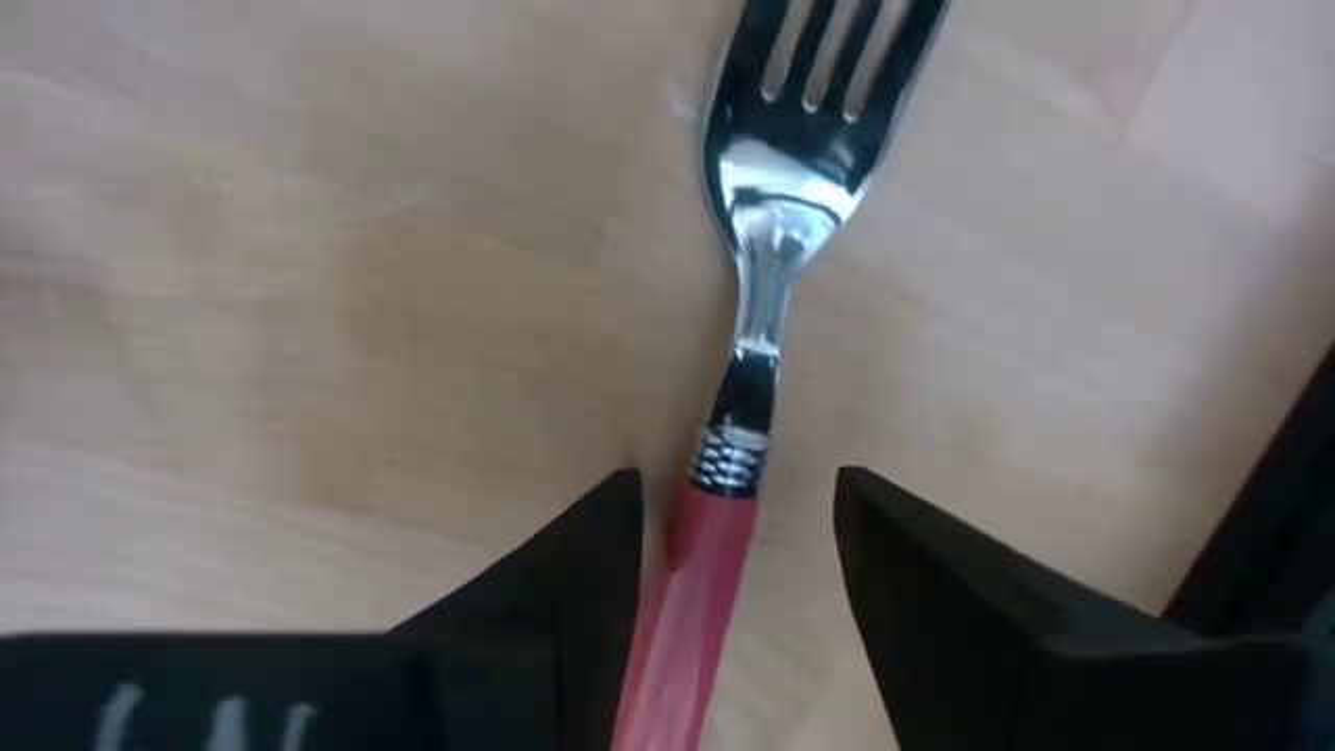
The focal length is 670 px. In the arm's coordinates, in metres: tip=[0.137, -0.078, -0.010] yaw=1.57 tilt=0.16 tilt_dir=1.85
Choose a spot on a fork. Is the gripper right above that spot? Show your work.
Fork: pixel (795, 149)
Spot straight below the gripper: (736, 493)
Error right in the image: about 0.005 m
Error up in the image: about 0.052 m
Image right, in the arm's axes = (cos(yaw), sin(yaw)) = (cos(1.57), sin(1.57)) = (0.001, 1.000)
Image up, in the arm's axes = (-sin(yaw), cos(yaw)) = (-1.000, 0.001)
Move = error right * image right + error up * image up = 0.005 * (0.001, 1.000) + 0.052 * (-1.000, 0.001) = (-0.052, 0.005) m
New position = tip + move = (0.137, -0.078) + (-0.052, 0.005) = (0.085, -0.073) m
Length of the move = sqrt((-0.052)^2 + 0.005^2) = 0.052 m
Lined up (within 0.02 m)? 0.052 >= 0.02, so no
